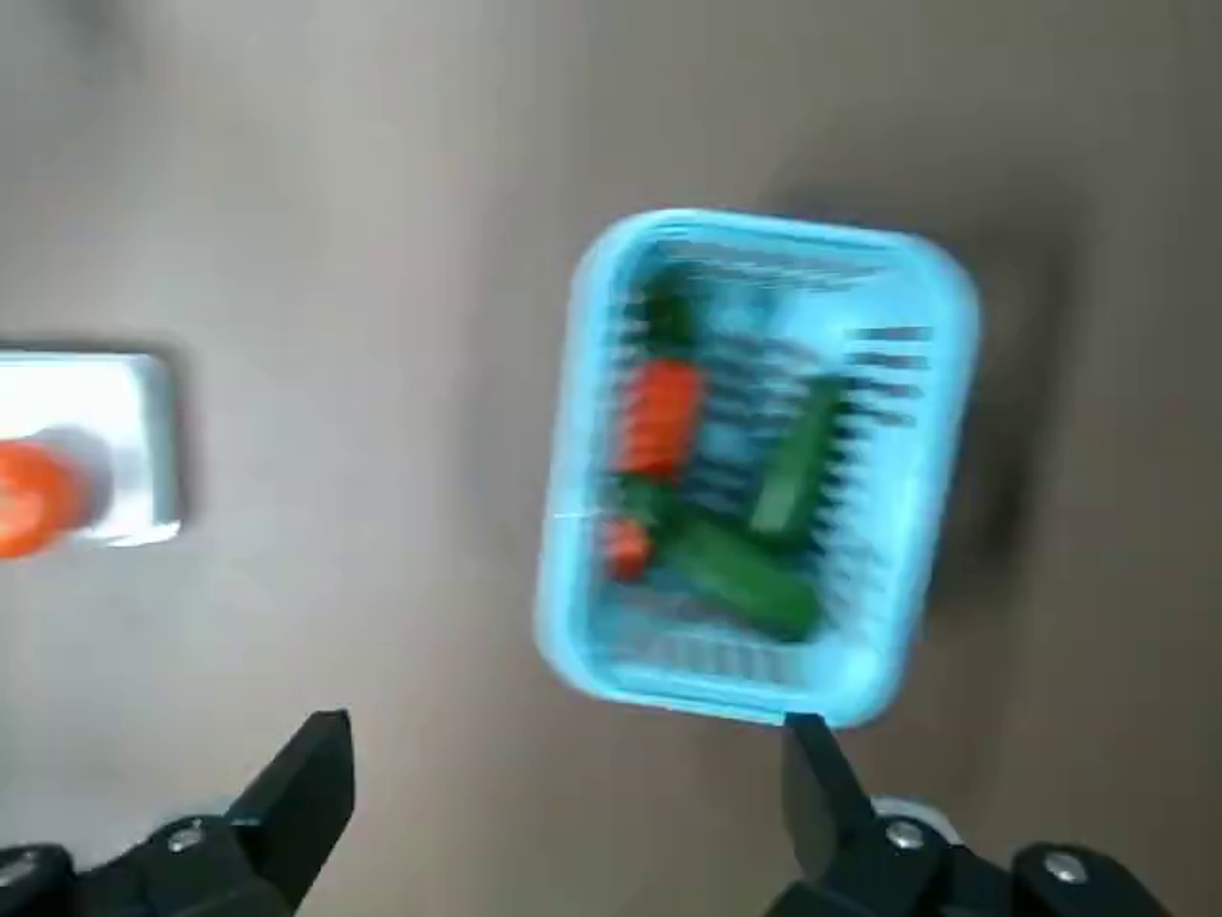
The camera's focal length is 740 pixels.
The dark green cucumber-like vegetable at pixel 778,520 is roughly 4cm across.
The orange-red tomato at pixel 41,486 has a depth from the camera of 52cm.
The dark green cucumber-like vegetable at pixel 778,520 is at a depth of 51cm.
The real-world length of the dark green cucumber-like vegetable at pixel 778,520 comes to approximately 12cm.
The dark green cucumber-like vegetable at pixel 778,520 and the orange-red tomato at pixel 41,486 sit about 52cm from each other.
